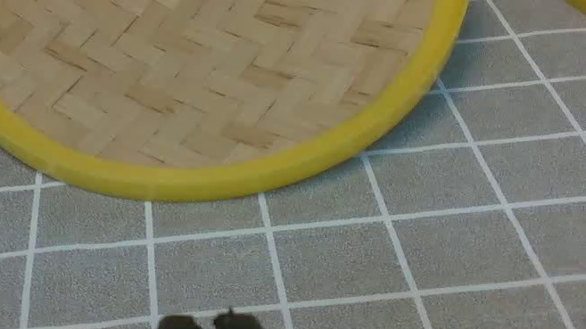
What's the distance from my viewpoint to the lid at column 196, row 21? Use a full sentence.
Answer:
The z-distance from the camera to the lid at column 196, row 21 is 402 millimetres.
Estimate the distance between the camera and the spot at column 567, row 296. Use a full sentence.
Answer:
From the lens, the spot at column 567, row 296 is about 303 millimetres away.
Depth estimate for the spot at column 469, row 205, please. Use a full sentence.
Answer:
The camera sees the spot at column 469, row 205 at a depth of 336 millimetres.
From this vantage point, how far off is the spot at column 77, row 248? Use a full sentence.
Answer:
In camera coordinates, the spot at column 77, row 248 has a depth of 309 millimetres.
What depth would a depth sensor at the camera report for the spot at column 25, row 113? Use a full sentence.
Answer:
In this image, the depth of the spot at column 25, row 113 is roughly 351 millimetres.
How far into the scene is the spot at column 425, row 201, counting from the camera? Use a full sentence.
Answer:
The distance from the camera to the spot at column 425, row 201 comes out to 337 millimetres.
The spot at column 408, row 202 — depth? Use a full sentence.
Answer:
Along the camera's viewing axis, the spot at column 408, row 202 is 336 millimetres out.
